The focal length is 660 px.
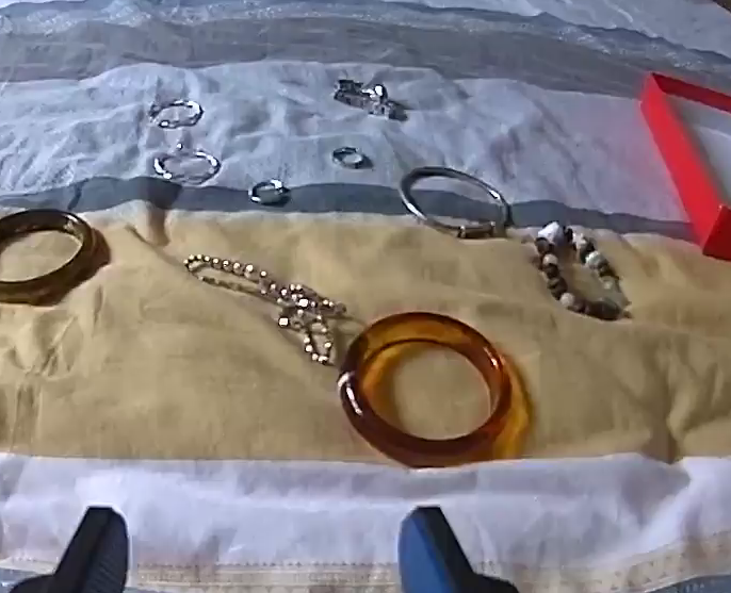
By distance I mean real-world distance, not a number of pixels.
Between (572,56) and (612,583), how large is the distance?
564 millimetres

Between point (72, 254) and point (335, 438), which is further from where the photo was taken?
point (72, 254)

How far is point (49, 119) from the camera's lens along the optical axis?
1.419 ft

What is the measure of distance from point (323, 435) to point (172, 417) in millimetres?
62

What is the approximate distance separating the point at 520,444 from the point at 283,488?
103 mm

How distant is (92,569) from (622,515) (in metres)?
0.227

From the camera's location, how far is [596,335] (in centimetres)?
31.7

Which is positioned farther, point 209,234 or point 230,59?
point 230,59

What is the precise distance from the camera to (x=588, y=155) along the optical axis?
0.469m

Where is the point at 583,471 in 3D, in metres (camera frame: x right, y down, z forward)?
(0.094, 0.071, 0.259)

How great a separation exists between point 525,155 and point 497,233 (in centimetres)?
10.4

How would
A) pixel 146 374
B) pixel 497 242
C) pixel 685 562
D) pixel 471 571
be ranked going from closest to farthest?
1. pixel 471 571
2. pixel 685 562
3. pixel 146 374
4. pixel 497 242

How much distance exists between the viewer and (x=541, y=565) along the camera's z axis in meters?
0.222

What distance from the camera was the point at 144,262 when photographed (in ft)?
1.052

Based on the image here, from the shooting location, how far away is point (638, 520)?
0.815 feet

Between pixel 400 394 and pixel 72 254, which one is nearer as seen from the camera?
pixel 400 394

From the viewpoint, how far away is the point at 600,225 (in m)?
0.404

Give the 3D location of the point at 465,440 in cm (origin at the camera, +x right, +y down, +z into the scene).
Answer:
(4.1, 5.7, 25.7)

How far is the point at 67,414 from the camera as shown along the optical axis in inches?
9.82

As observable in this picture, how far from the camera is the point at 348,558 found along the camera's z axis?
0.699ft

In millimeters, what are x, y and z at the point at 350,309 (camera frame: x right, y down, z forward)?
(-7, 6, 316)

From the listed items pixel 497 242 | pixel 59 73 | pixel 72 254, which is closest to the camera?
pixel 72 254

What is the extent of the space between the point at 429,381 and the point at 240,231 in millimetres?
138
